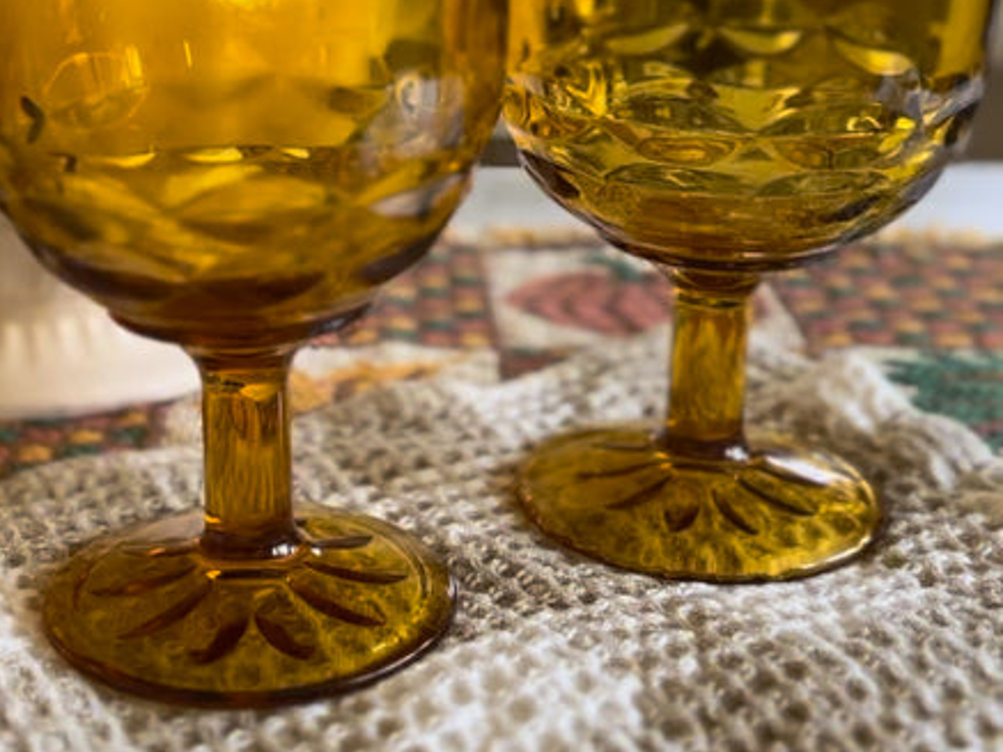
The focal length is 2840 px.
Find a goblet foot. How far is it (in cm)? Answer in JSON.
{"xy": [246, 608], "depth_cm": 43.0}
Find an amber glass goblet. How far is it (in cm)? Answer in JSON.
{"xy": [232, 150], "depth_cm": 43.0}
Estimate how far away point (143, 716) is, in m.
0.404
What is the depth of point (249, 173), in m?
0.427
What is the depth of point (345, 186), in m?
0.415
